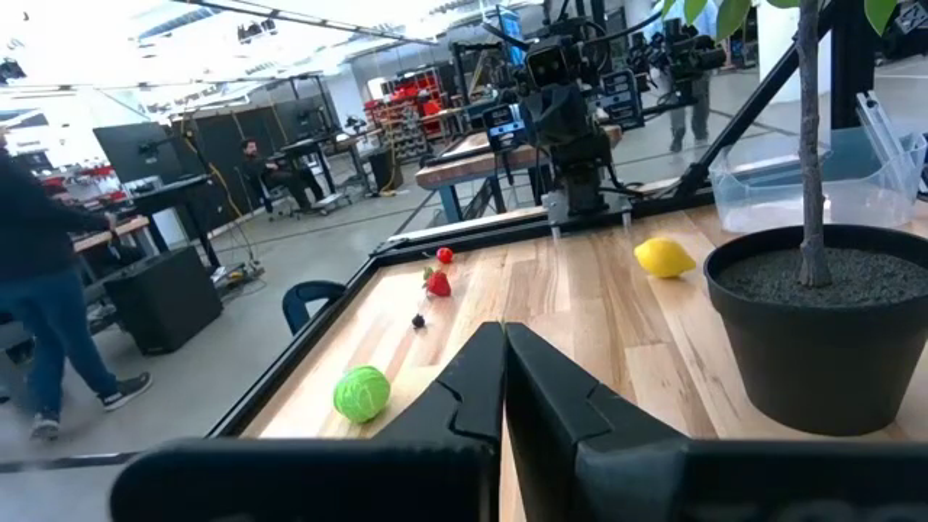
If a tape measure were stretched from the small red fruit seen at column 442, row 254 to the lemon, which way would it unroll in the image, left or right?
right
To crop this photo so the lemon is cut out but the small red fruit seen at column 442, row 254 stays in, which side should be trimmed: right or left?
right
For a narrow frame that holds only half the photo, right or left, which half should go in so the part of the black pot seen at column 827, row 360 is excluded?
left
